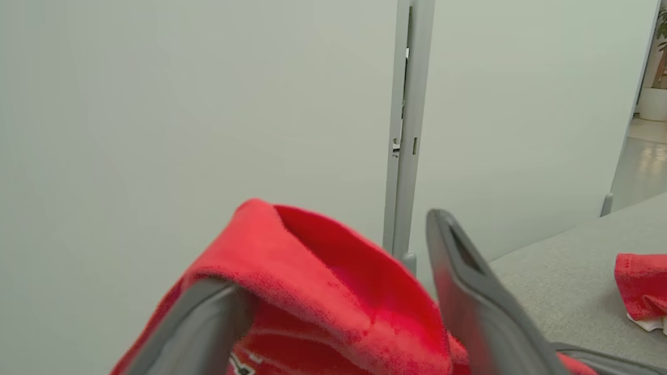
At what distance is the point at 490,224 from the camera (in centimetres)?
102.4

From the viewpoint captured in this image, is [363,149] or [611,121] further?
[611,121]

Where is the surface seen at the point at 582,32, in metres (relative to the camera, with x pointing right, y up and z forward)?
(0.633, 0.394, 0.993)

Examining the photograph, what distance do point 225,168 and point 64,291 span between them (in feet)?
0.882

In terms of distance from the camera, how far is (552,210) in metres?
1.184

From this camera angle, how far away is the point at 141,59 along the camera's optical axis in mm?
490

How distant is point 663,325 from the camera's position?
1.415 ft

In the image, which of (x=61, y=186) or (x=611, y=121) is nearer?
(x=61, y=186)

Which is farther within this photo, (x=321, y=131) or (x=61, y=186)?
(x=321, y=131)

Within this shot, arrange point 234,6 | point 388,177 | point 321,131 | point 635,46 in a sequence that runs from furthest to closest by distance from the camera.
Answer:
point 635,46 → point 388,177 → point 321,131 → point 234,6

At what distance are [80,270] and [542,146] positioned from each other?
1.062 m

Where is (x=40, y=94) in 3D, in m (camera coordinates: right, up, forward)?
(-0.330, 0.105, 0.443)

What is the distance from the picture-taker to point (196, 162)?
0.565 metres

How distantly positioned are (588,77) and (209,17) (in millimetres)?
1026

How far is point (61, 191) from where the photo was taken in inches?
18.98

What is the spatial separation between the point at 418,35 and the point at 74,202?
0.608 metres

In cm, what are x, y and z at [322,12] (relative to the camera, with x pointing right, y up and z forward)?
(-1.5, 26.6, 60.7)

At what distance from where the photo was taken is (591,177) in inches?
49.66

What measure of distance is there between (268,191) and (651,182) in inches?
119.59

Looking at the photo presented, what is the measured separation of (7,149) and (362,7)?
1.724ft

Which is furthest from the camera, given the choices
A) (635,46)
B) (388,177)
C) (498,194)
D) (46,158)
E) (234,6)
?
(635,46)

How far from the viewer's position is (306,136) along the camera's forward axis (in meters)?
0.652

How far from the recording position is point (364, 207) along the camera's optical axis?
768 millimetres
